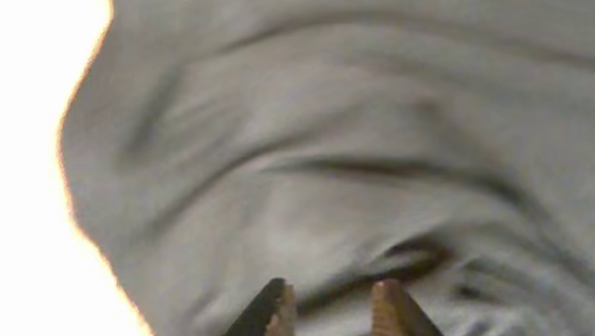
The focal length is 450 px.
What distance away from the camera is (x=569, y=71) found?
190mm

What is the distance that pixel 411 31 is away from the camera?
0.649 feet

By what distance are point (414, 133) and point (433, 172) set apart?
0.021 meters

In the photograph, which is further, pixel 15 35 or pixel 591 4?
pixel 15 35

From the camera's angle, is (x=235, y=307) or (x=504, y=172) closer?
(x=504, y=172)

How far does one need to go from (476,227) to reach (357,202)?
0.186ft

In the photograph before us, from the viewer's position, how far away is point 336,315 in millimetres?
211

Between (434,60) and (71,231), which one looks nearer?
(434,60)

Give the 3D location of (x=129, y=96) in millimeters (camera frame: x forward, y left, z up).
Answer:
(207, 75, 33)

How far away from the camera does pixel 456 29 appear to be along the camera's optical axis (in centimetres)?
19.5

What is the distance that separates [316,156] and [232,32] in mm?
70

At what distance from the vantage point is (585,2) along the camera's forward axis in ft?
0.596

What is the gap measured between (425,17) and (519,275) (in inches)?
5.00

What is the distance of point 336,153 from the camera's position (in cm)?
21.2

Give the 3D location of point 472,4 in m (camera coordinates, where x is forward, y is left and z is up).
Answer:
(0.191, -0.078, 0.073)

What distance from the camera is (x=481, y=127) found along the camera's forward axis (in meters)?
0.200

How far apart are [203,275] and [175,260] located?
0.60 inches

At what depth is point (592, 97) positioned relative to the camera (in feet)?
0.626

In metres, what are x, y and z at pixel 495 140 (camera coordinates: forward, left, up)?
(0.200, -0.091, 0.012)

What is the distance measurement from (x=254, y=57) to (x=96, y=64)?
0.069 m

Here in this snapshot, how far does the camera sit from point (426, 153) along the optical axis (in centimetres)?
20.7
